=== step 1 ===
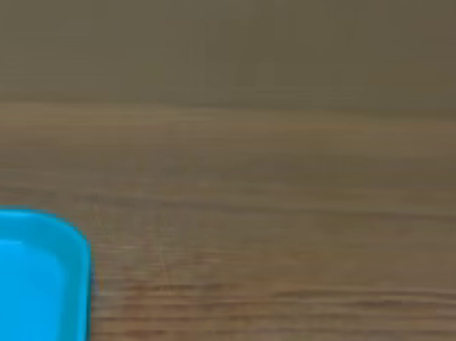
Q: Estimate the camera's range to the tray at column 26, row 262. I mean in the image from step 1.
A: 0.403 m
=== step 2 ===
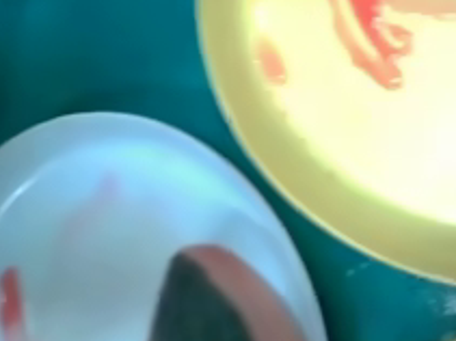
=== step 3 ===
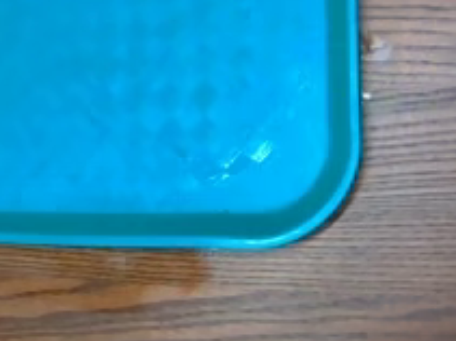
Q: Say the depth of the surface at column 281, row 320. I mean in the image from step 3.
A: 0.335 m
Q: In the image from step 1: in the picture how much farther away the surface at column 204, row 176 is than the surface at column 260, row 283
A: 0.102 m
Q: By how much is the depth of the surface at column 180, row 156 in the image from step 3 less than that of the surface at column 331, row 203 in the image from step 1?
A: 0.156 m
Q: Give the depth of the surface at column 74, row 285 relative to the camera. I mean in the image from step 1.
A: 0.379 m
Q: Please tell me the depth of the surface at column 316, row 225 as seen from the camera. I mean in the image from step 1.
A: 0.478 m
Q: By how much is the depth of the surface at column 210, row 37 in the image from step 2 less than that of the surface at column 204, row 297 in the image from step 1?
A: 0.154 m
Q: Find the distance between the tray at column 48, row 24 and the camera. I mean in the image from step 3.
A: 0.367 m
